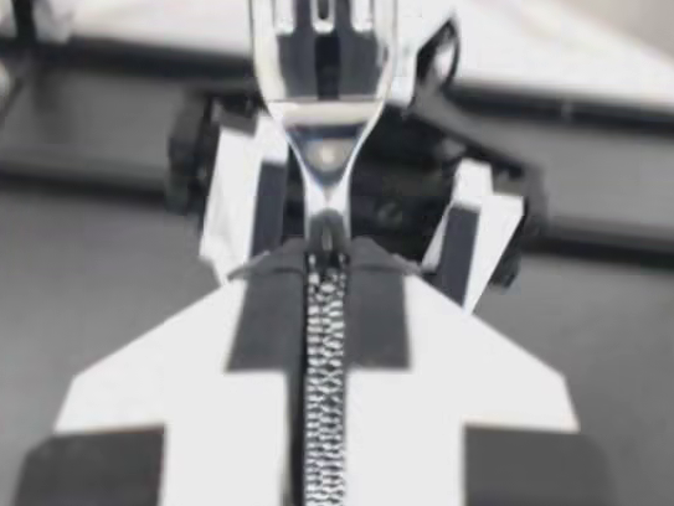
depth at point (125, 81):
29.1 inches.
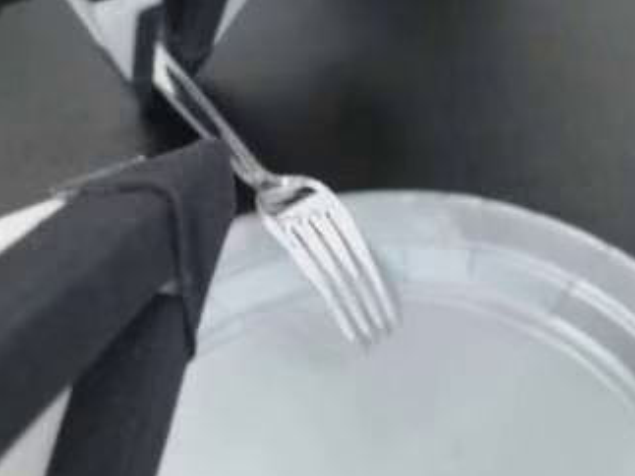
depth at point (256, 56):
19.9 inches.
